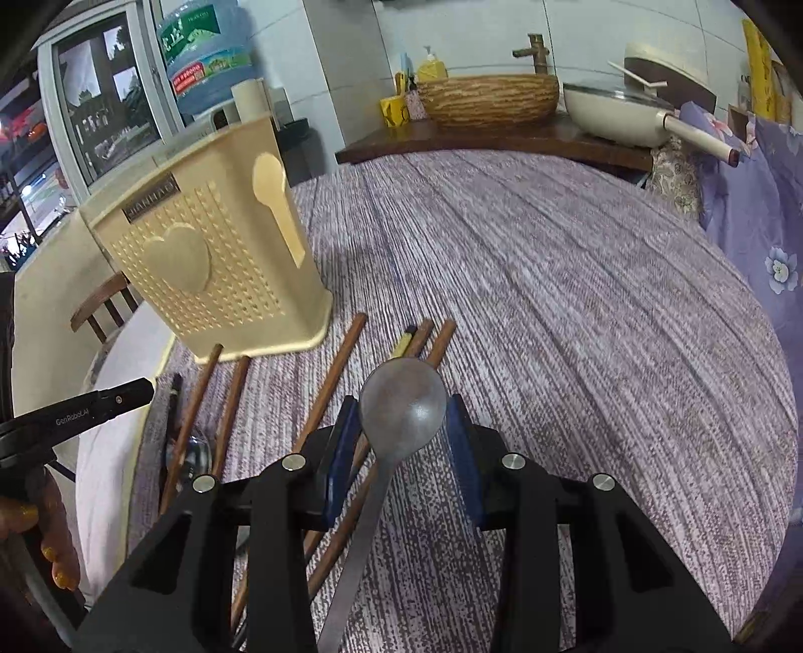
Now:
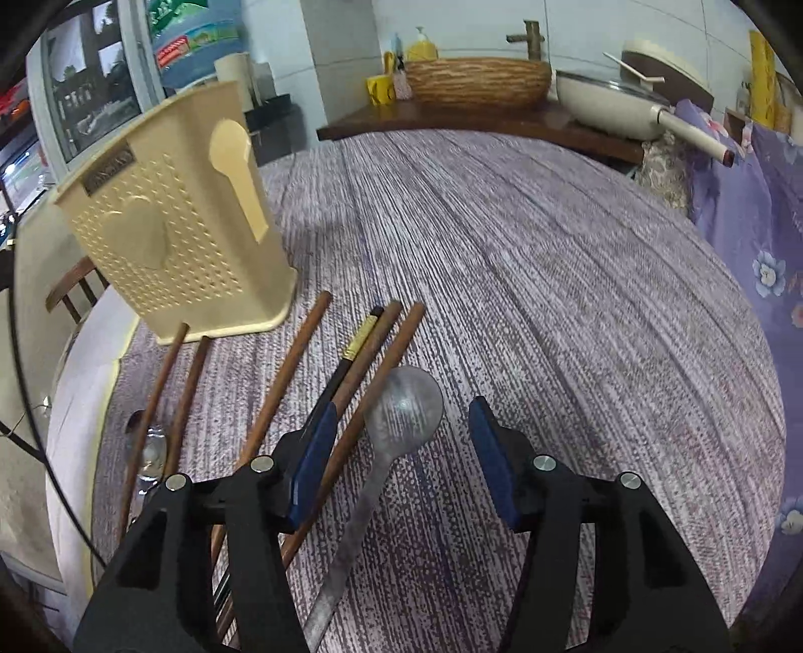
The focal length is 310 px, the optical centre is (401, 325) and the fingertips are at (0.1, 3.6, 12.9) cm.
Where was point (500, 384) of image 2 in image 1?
[526, 391]
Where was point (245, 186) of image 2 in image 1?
[284, 215]
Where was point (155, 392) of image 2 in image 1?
[193, 407]
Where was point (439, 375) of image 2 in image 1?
[471, 385]
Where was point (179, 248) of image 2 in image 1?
[223, 274]
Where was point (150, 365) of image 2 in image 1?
[189, 383]
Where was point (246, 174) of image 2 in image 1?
[284, 204]
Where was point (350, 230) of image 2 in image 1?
[379, 254]
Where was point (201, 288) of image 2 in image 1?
[243, 311]
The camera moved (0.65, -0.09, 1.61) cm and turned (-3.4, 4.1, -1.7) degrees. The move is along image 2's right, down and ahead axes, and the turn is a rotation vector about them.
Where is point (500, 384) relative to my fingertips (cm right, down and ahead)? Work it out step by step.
Match in image 1: (526, 391)
Lens distortion: too large to triangulate
Estimated depth ≈ 14.7 cm
Right of the camera ≈ 4.9 cm
Down from the camera ≈ 2.9 cm
Offset = (right, down, depth) - fingertips = (4.9, 2.9, 14.7) - (0.1, 3.6, 12.9) = (4.8, -0.7, 1.8) cm
Between the fingers? no
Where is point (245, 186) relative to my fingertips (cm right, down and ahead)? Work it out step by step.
Match in image 1: (284, 215)
Lens distortion: too large to triangulate
Estimated depth ≈ 14.9 cm
Right of the camera ≈ -9.0 cm
Down from the camera ≈ -8.0 cm
Offset = (right, down, depth) - fingertips = (-9.0, -8.0, 14.9) - (0.1, 3.6, 12.9) = (-9.1, -11.6, 2.0) cm
Between the fingers? no
